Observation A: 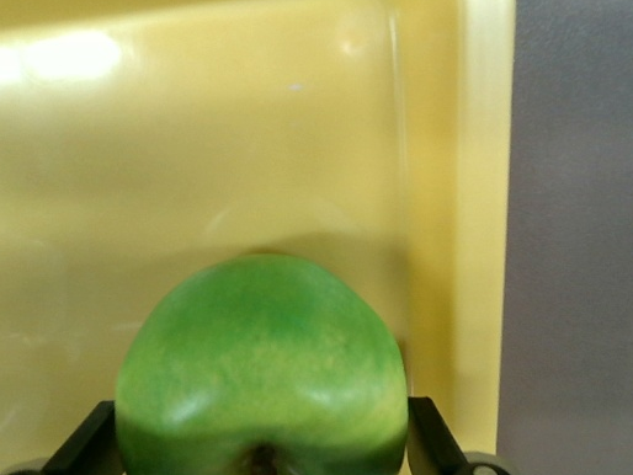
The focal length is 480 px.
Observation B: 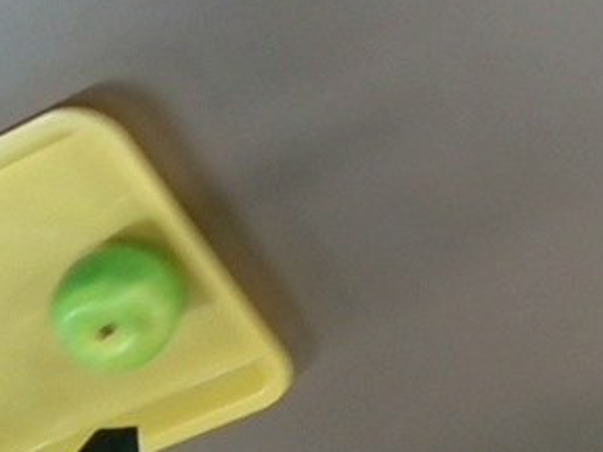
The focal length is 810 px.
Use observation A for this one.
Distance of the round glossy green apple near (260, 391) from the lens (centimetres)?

10.3 cm.

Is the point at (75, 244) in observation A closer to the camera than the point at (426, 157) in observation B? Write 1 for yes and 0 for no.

1

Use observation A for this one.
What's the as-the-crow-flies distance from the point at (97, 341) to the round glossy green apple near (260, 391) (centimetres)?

10.1 cm.

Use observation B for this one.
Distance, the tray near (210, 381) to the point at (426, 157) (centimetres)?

25.0 cm.

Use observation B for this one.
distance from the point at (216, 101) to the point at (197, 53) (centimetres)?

3.3 cm.

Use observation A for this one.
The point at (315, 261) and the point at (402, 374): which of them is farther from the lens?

The point at (315, 261).

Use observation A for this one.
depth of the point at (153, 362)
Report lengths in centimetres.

10.9 cm.

